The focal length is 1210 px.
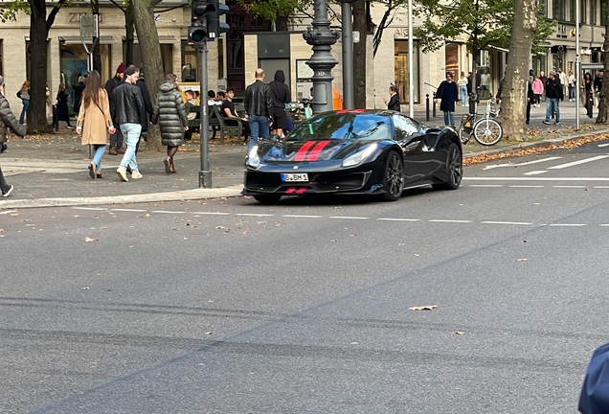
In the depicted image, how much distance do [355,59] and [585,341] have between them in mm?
30070

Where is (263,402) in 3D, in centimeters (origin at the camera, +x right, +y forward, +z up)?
(-19, 568, -91)

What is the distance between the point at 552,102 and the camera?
133 ft

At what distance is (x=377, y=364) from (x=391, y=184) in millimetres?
9893

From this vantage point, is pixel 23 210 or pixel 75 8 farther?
pixel 75 8

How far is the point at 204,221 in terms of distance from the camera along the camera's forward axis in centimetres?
1432

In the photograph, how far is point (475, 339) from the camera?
23.3 ft

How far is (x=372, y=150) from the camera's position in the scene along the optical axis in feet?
52.6

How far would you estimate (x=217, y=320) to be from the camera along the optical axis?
311 inches

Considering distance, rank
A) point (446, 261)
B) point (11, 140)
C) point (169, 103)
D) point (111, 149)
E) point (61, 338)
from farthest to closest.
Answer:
point (11, 140) > point (111, 149) > point (169, 103) > point (446, 261) > point (61, 338)

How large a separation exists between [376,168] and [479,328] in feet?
28.0

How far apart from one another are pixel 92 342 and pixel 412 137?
1055 centimetres

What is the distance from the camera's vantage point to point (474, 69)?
5453cm

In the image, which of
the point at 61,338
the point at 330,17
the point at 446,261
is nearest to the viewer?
the point at 61,338

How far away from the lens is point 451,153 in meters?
18.2

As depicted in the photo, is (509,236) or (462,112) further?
(462,112)

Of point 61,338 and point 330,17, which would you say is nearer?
point 61,338

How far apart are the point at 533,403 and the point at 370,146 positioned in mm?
10698

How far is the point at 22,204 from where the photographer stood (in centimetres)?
1642

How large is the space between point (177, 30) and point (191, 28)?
125 ft

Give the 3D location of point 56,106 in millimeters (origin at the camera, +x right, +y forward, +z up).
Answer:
(-8526, 41688, 3433)

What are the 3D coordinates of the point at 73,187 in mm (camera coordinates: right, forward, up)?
(-3622, 19031, 307)

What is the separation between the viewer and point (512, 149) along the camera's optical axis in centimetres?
2844
